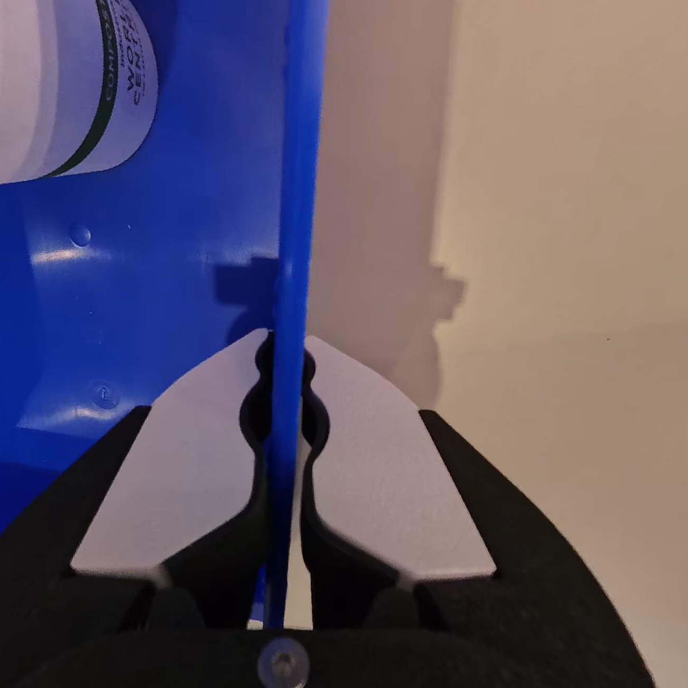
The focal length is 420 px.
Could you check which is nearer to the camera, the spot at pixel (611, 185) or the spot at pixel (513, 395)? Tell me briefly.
the spot at pixel (611, 185)
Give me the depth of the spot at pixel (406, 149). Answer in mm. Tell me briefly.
Maybe 157 millimetres.
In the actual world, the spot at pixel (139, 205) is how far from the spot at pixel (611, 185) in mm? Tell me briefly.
Close to 169 millimetres.
